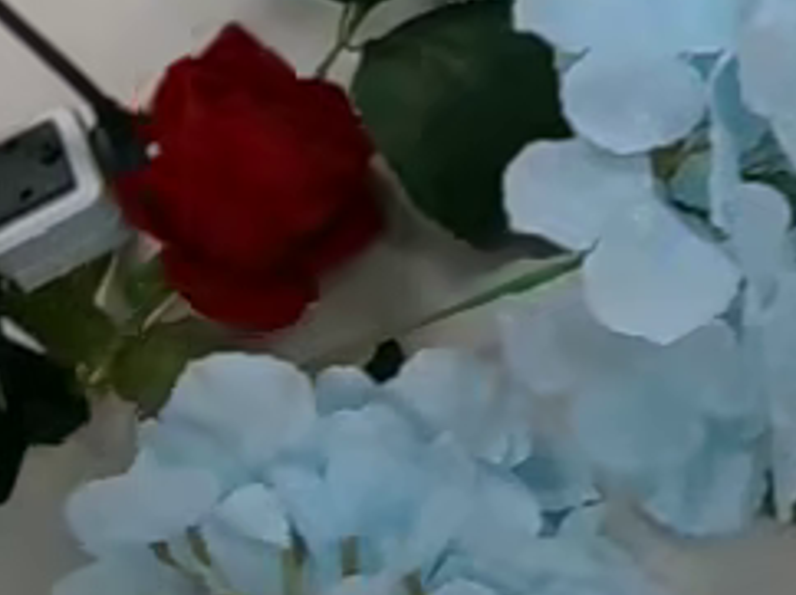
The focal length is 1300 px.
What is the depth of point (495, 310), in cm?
42.0
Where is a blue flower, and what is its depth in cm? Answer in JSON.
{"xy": [435, 524], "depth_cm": 31.2}
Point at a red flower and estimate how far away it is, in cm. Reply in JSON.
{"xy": [248, 185], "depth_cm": 39.7}
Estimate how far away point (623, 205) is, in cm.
31.6
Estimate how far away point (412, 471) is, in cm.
31.4
